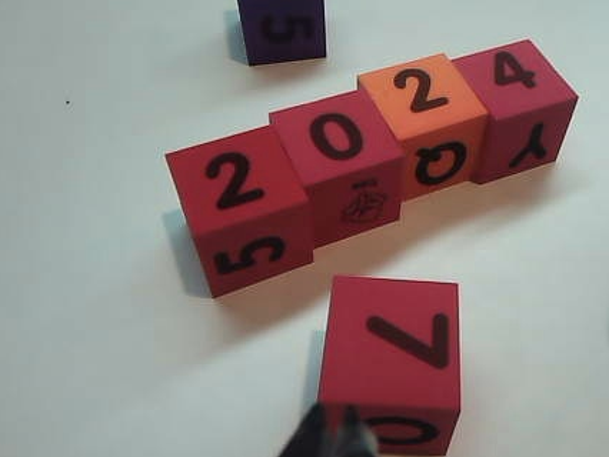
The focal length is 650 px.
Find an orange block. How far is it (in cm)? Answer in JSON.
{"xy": [422, 120], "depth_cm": 31.4}
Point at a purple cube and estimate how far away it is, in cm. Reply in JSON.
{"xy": [279, 2], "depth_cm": 38.1}
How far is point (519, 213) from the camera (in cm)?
34.3
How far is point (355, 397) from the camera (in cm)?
22.4
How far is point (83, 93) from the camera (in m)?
0.39
